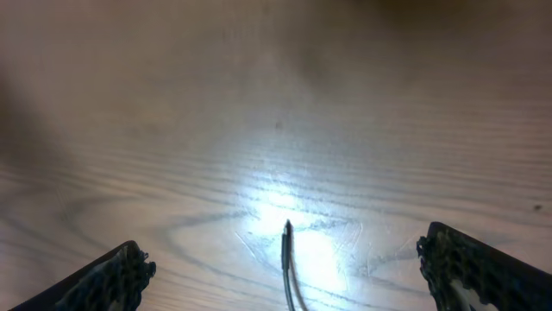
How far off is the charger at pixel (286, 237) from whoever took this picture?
9.6 inches.
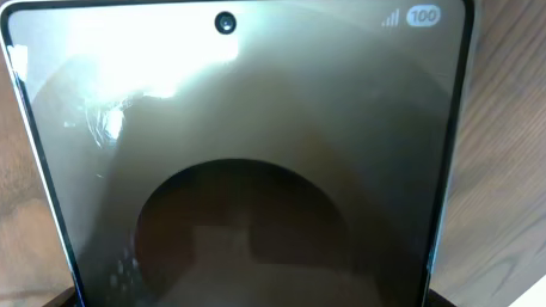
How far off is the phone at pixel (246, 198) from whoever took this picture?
3.0 inches.
